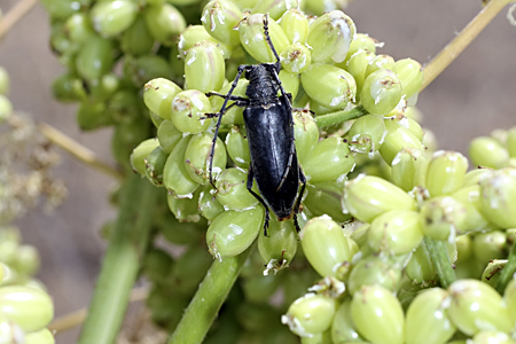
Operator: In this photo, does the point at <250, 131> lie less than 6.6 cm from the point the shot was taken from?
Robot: no
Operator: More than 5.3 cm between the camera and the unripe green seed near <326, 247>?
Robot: yes
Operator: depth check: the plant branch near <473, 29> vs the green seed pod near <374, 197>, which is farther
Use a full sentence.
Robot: Between the plant branch near <473, 29> and the green seed pod near <374, 197>, the one lying at greater depth is the plant branch.
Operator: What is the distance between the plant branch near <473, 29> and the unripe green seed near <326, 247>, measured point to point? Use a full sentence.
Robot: The straight-line distance between the plant branch near <473, 29> and the unripe green seed near <326, 247> is 3.7 cm.
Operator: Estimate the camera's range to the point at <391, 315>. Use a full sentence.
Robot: The z-distance from the camera to the point at <391, 315> is 11.8 cm.
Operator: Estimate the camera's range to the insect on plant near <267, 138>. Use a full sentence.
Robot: The picture puts the insect on plant near <267, 138> at a depth of 12.9 cm.
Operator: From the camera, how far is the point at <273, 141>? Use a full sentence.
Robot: The point at <273, 141> is at a depth of 13.0 cm.
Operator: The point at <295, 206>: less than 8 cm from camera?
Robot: no
